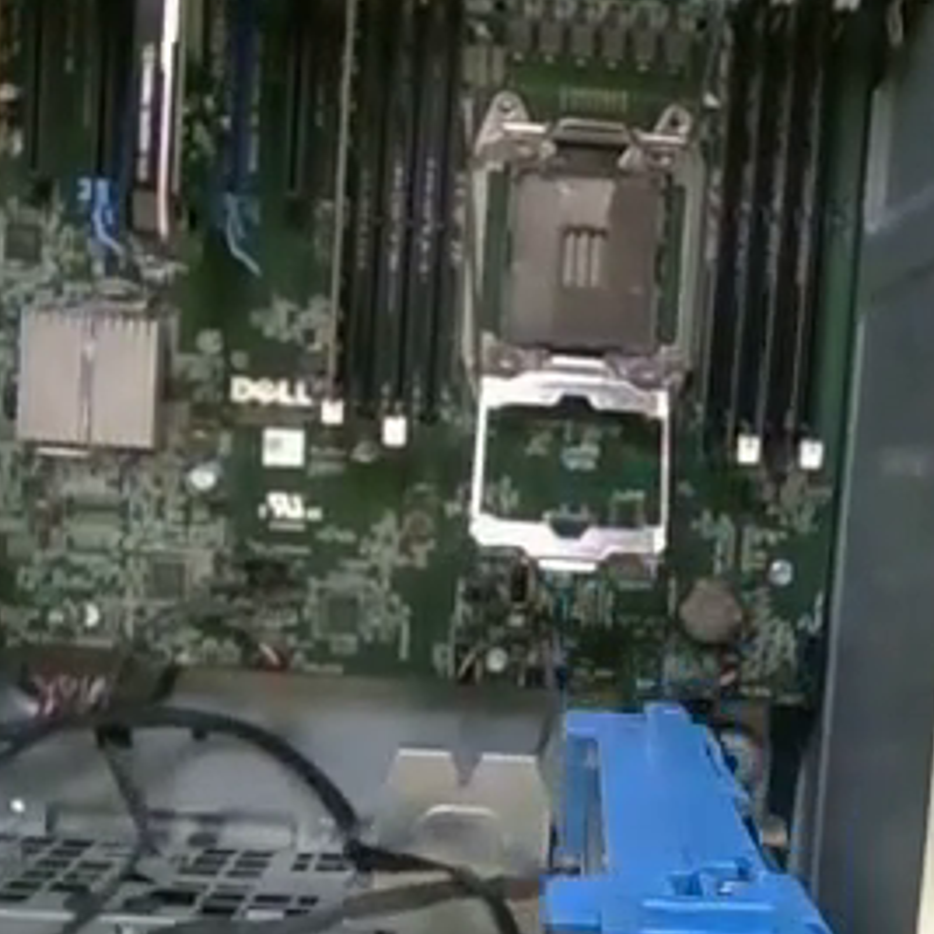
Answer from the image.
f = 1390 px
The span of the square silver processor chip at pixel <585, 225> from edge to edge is 0.049 m.
